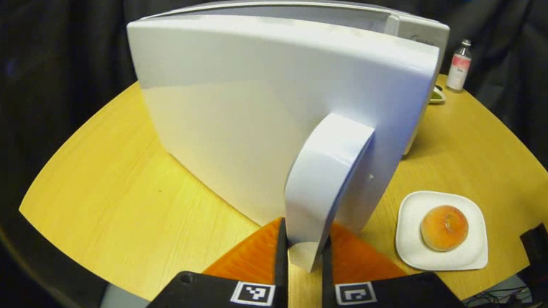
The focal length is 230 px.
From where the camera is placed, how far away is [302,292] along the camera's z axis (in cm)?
19.6

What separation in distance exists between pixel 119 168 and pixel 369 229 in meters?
0.402

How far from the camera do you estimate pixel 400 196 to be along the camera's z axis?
27.5 centimetres

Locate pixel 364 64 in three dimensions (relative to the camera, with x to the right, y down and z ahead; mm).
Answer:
(30, -34, 68)

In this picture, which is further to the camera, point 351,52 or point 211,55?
point 211,55

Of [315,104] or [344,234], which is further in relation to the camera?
[344,234]

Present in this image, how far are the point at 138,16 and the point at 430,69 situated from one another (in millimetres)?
994

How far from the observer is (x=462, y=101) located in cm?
44.9

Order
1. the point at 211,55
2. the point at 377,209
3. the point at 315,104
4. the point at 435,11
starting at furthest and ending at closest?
the point at 435,11 > the point at 377,209 > the point at 211,55 > the point at 315,104

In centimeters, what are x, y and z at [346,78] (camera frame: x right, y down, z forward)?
(2.6, -3.1, 7.6)

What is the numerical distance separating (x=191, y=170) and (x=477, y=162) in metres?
0.469

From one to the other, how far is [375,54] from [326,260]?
103mm

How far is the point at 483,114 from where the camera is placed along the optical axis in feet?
1.294

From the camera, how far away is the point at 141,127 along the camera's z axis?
0.448m

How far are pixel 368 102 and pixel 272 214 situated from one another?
15.1 centimetres

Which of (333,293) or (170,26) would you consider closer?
(333,293)

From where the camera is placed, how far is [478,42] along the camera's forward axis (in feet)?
1.492

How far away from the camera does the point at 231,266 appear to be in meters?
0.094

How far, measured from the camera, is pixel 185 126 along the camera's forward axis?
214mm

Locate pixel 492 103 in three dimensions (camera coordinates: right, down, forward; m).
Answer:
(0.883, -0.195, 0.594)

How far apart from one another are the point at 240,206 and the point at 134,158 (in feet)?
0.817

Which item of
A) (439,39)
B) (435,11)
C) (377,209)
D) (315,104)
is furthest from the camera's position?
(435,11)

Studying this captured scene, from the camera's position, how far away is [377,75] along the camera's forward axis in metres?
0.067
